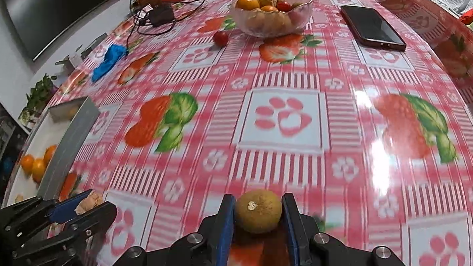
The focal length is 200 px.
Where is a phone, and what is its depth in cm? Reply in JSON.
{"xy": [373, 31], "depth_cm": 22.4}
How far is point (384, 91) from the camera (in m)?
0.169
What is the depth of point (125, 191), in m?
0.150
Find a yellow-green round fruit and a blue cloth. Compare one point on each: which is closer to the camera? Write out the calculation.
Yellow-green round fruit: at (259, 208), depth: about 10.4 cm
Blue cloth: at (115, 52), depth: about 32.5 cm
Compare the depths: 10.4 < 32.5
Answer: yellow-green round fruit
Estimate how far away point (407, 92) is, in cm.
16.4
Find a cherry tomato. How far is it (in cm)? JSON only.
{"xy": [220, 37], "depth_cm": 24.9}
